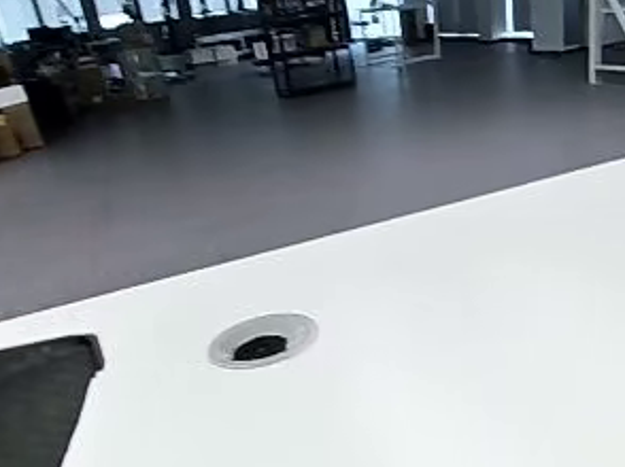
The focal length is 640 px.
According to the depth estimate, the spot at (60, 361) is 9.7 centimeters from the camera.
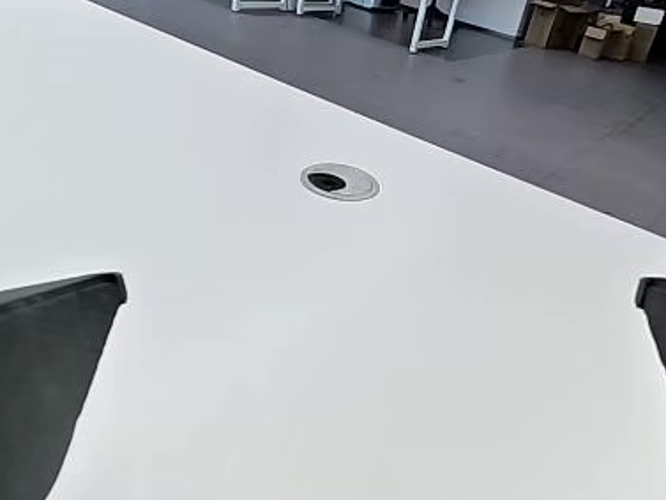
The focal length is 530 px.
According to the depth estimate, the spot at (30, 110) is 44.2 centimeters from the camera.
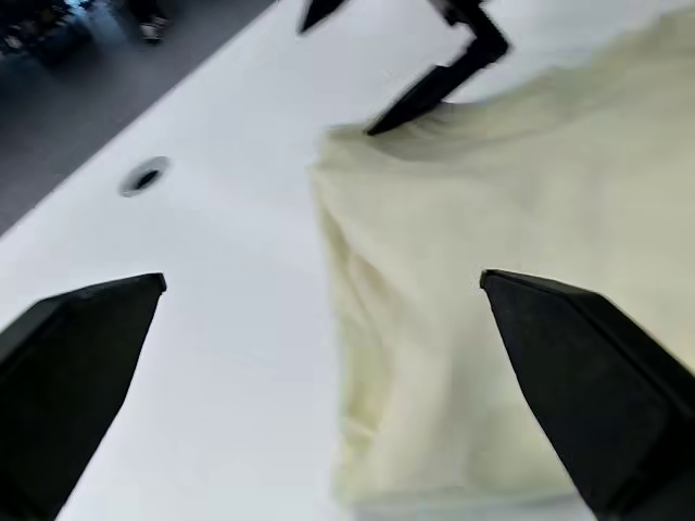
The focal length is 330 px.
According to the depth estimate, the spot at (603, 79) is 22.7 centimeters from the camera.
